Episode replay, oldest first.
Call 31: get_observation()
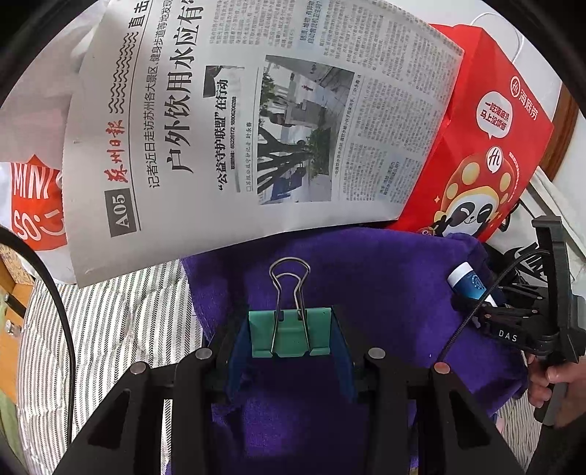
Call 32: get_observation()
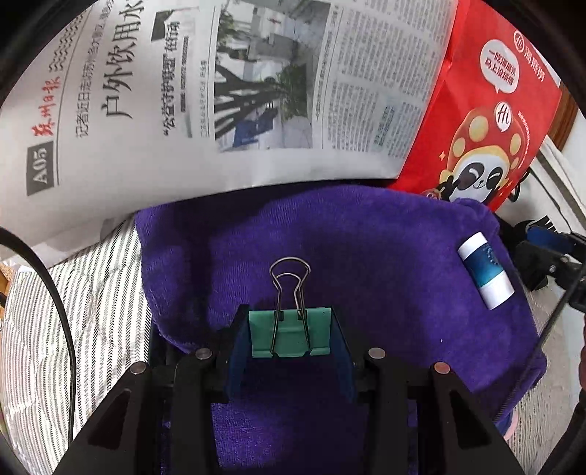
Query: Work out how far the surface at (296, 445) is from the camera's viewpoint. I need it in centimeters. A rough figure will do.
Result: It's roughly 9 centimetres from the lens.
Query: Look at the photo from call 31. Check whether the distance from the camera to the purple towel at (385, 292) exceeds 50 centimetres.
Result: No.
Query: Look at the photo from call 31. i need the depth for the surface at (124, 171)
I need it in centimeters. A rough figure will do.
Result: That's 8 centimetres.
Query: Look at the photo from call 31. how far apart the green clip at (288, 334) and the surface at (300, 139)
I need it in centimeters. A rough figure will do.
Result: ~12 centimetres
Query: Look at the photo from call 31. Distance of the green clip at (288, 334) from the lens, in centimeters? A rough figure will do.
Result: About 11 centimetres from the camera.
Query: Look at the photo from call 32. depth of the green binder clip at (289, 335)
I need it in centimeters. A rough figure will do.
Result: It's about 11 centimetres away.
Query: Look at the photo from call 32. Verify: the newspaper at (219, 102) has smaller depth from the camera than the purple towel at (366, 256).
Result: Yes.
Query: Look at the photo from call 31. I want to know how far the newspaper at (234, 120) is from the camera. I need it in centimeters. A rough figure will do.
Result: Roughly 12 centimetres.
